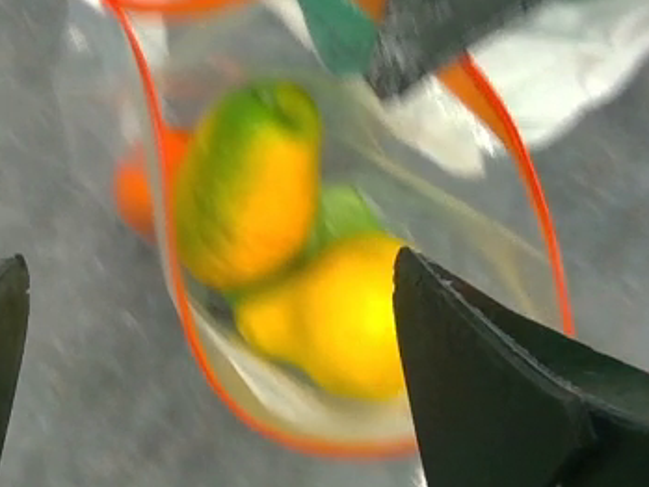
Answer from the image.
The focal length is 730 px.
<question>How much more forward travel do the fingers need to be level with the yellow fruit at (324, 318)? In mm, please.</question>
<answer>68 mm.</answer>
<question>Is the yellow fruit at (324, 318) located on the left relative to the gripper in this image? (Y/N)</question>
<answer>N</answer>
